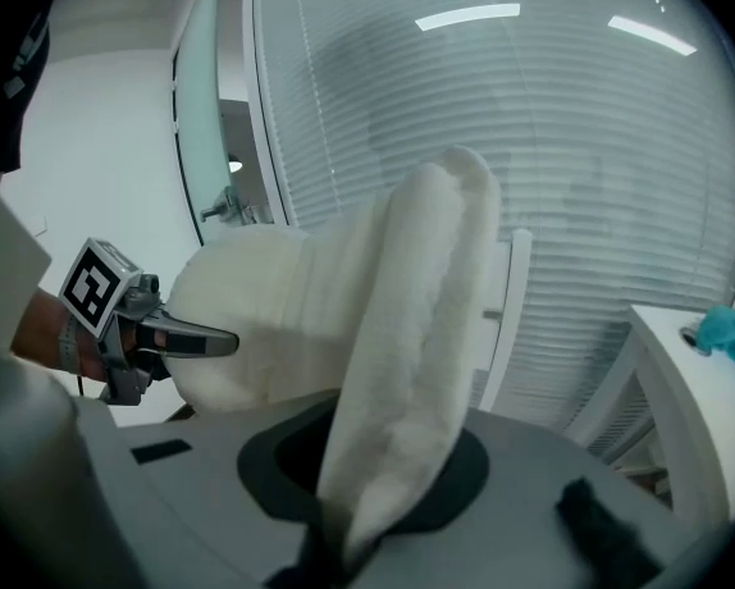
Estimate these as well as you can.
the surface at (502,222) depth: 26 cm
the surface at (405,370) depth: 7 cm
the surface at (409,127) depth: 26 cm
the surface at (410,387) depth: 7 cm
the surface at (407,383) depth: 7 cm
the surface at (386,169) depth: 32 cm
